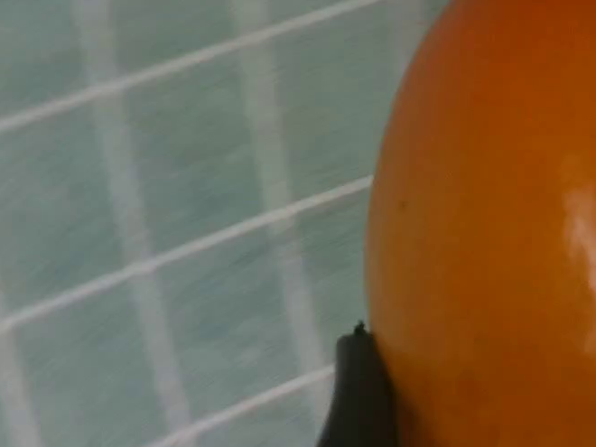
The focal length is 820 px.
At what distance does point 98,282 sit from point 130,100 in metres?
0.05

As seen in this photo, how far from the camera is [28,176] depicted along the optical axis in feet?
0.73

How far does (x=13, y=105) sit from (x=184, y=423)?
10.4cm

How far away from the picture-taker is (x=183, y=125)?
227mm

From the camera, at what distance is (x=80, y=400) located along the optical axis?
0.773 feet

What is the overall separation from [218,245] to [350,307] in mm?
44

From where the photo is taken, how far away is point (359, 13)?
0.23 meters

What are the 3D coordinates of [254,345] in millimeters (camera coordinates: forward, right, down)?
(242, -13, 36)

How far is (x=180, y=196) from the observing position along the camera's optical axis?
0.23 meters

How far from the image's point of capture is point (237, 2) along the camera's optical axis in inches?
8.79

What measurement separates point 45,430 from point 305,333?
8.0 cm

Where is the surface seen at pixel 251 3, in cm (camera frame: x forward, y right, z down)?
(22.4, -1.3, -6.1)

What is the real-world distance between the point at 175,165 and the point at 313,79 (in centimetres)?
4.6

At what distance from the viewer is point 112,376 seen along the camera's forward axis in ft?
0.77

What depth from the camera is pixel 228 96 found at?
0.23m

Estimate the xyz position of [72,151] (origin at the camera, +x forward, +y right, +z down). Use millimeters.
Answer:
(225, -63, -20)

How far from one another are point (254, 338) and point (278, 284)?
0.057ft

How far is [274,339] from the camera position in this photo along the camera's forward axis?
242 millimetres
